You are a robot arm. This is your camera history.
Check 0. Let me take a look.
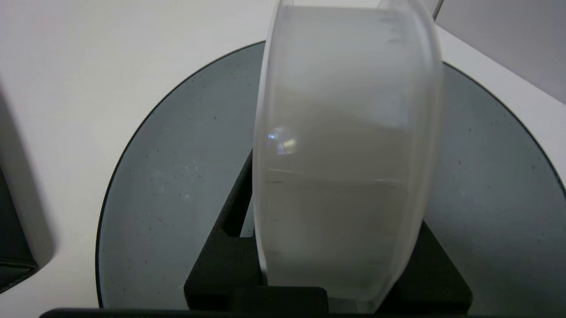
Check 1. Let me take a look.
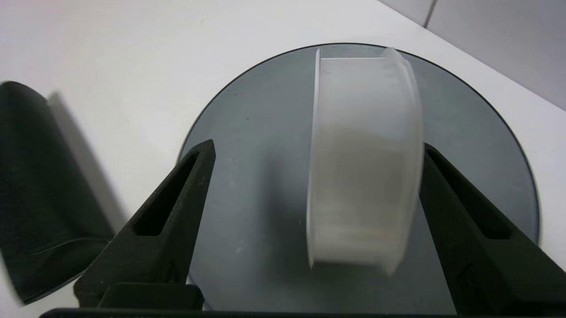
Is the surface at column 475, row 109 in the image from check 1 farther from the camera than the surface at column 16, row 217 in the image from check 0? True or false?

true

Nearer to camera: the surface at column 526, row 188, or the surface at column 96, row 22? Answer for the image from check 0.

surface at column 526, row 188

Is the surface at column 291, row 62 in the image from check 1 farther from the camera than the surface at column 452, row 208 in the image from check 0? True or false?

true

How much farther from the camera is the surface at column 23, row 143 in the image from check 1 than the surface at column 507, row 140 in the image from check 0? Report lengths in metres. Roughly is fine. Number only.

0.04

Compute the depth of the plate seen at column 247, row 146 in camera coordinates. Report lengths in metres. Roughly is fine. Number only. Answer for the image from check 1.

0.24

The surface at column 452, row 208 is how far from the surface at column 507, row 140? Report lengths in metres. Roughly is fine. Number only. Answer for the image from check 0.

0.06

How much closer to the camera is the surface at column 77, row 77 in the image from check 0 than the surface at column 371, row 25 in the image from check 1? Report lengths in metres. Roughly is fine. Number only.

0.08

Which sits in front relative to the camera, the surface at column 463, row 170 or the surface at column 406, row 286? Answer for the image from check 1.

surface at column 406, row 286

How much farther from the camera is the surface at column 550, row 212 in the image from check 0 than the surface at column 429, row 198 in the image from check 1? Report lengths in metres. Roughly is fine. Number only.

0.05

